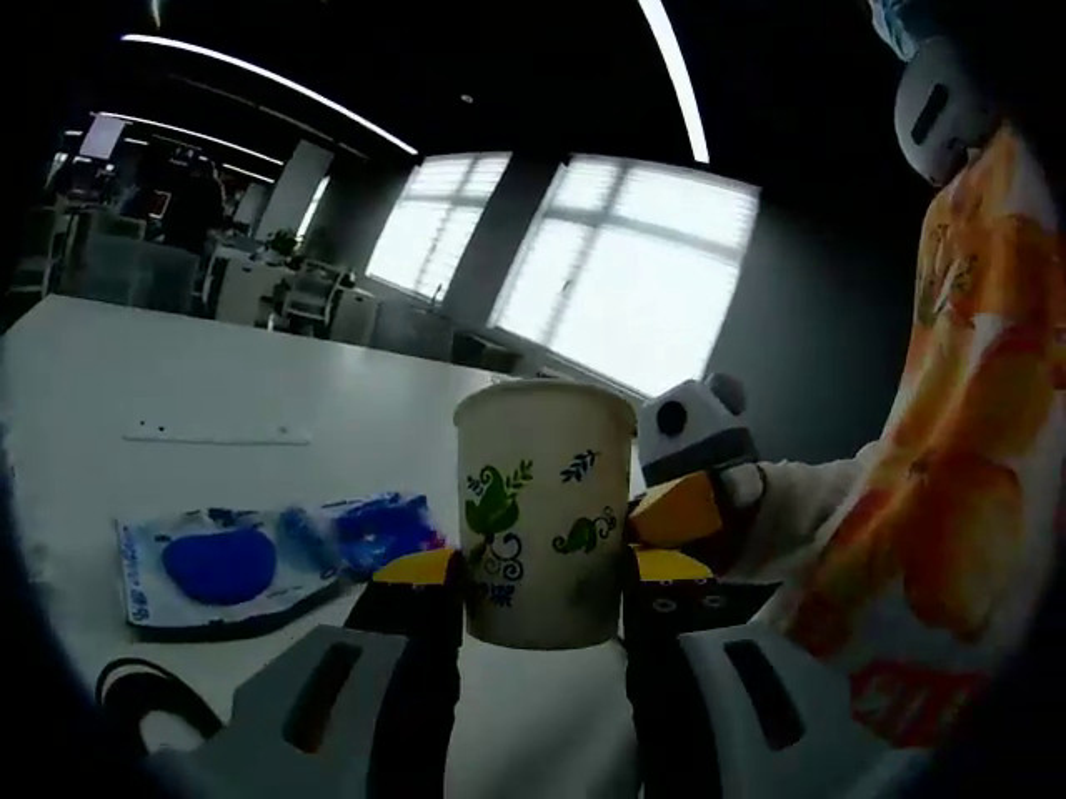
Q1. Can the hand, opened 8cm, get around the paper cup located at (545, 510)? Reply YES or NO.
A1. YES

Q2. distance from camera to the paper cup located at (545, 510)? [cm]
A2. 9.2cm, roughly.

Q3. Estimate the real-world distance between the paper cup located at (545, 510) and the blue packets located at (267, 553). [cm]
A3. It comes to 27.8cm.

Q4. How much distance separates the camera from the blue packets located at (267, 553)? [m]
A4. The blue packets located at (267, 553) sits about 0.205m away.

